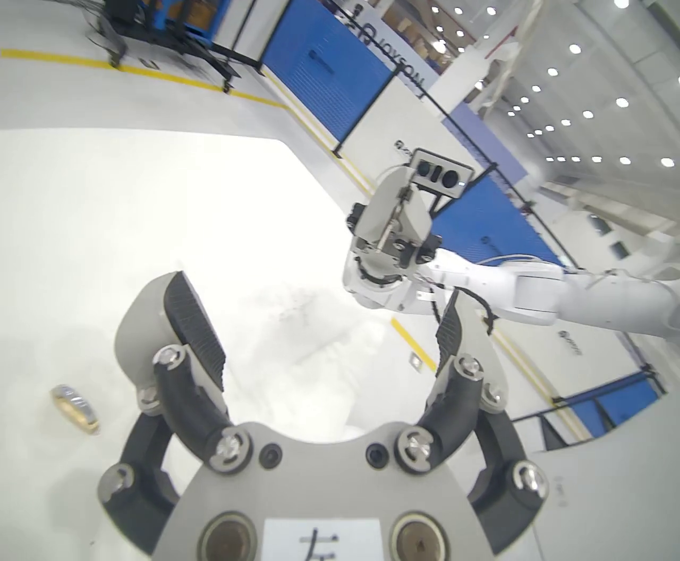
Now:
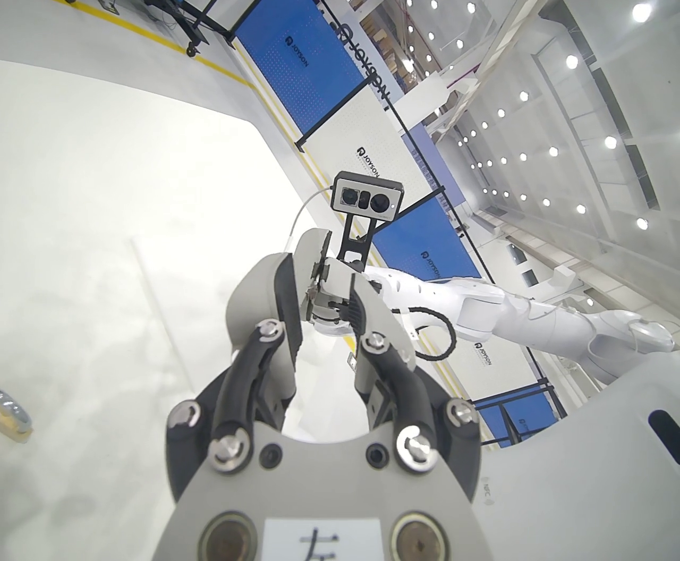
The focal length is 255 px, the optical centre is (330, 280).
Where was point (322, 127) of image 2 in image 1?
[357, 129]
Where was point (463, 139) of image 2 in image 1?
[514, 108]
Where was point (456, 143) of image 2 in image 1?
[506, 114]
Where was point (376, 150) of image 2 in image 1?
[415, 140]
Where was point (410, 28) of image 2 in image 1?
[434, 9]
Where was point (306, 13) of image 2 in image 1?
[325, 24]
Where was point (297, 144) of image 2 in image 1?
[334, 152]
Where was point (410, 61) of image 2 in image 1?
[440, 42]
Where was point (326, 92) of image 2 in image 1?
[356, 95]
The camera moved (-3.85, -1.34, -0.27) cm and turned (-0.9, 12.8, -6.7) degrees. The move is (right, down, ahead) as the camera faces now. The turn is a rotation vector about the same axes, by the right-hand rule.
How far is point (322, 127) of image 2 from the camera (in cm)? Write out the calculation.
In image 1: (357, 129)
Lens distortion: small
Without the rotation = (357, 129) rotated by (0.9, -12.8, 6.7) degrees = (318, 125)
Disparity in x = 318 - 322 = -4 px, too small to triangulate
Depth ≈ 291.2 cm
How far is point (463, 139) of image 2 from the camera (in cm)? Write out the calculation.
In image 1: (514, 108)
Lens distortion: too large to triangulate
Depth ≈ 644.9 cm
